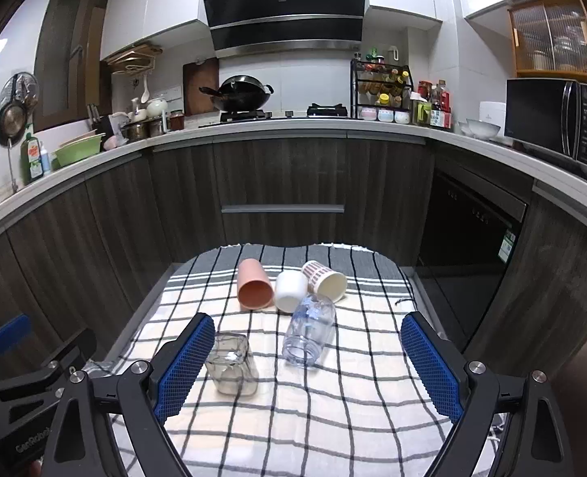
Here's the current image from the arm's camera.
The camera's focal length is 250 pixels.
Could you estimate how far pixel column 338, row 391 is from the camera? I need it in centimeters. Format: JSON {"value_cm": 32.9}
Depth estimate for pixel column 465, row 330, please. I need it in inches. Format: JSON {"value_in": 26.7}
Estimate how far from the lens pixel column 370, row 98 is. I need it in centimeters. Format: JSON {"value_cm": 133.5}
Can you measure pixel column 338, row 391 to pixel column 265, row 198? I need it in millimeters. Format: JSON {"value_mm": 962}
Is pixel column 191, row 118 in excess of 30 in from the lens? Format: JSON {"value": true}
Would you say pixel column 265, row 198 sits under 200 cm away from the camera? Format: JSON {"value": true}
